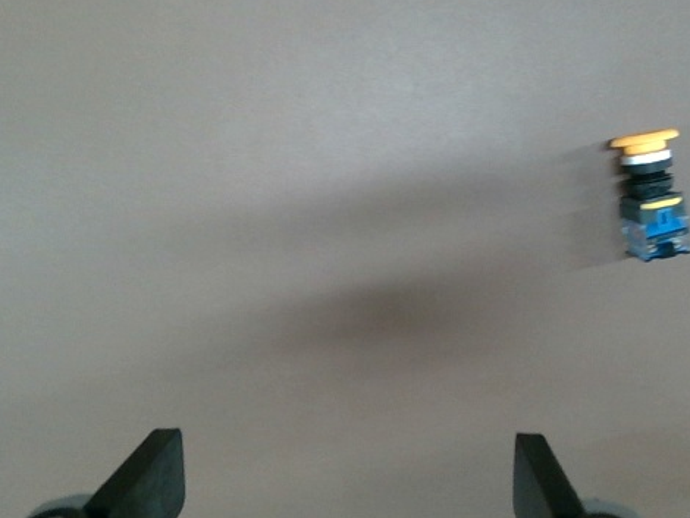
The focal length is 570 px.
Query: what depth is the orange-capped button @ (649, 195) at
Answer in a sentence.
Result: Measured from the camera, the orange-capped button @ (649, 195) is 0.337 m away.
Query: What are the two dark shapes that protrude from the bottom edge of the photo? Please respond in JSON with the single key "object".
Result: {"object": "gripper fingers"}
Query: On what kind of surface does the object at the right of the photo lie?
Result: It lies on a plain grey surface.
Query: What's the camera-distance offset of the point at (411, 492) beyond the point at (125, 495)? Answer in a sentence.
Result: The depth of the point at (411, 492) minus the depth of the point at (125, 495) comes out to 0.302 m.
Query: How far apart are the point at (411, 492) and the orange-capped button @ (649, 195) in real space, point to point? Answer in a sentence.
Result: The estimated distance from the orange-capped button @ (649, 195) to the point at (411, 492) is 0.269 m.
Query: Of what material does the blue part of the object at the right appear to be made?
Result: Plastic, partly translucent
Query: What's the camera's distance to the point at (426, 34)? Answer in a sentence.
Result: The point at (426, 34) lies at roughly 0.361 m from the camera.
